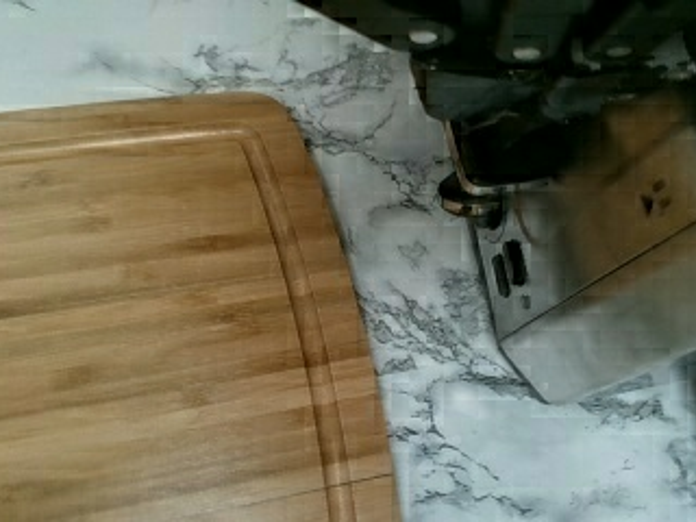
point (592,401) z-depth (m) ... 0.28
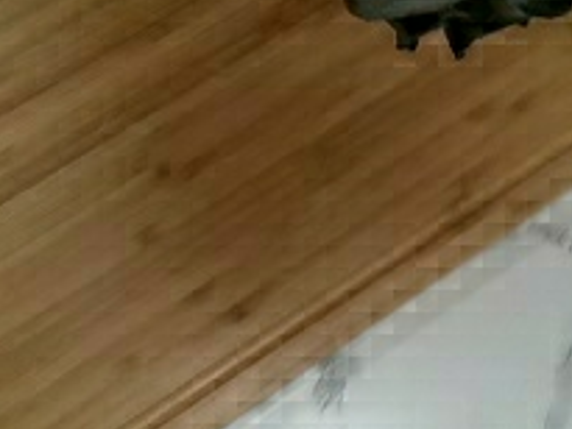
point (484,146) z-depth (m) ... 0.39
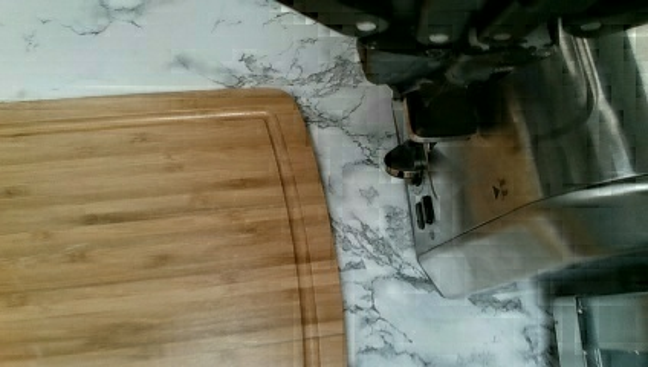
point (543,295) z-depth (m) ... 0.32
